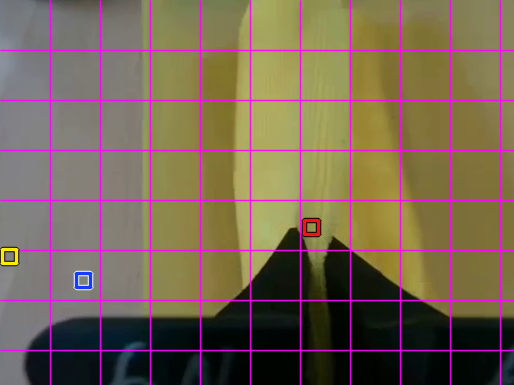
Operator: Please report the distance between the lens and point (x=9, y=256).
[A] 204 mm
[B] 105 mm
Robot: [A]
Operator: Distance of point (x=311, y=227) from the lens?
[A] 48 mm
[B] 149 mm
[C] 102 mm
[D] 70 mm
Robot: [C]
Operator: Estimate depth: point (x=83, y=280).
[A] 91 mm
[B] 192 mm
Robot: [B]
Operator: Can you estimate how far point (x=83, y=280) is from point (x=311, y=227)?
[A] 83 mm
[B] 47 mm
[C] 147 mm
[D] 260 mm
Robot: [C]
